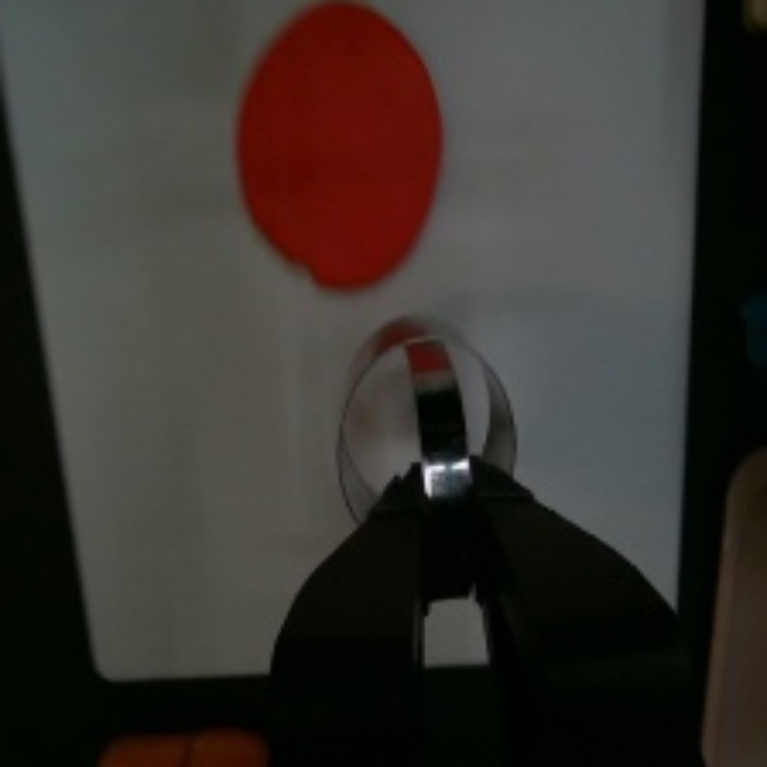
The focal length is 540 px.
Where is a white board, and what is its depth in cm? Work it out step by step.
Position in the image: (121, 398)
Edge pixels: (42, 332), (689, 332)
Apparent size = 689 - 42 = 647 px
Actual size ≈ 26.0 cm
Depth = focal length * actual size / apparent size = 540 * 26.0 / 647 = 21.7 cm
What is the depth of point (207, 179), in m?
0.203
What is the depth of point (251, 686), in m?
0.244
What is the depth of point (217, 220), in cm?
20.6
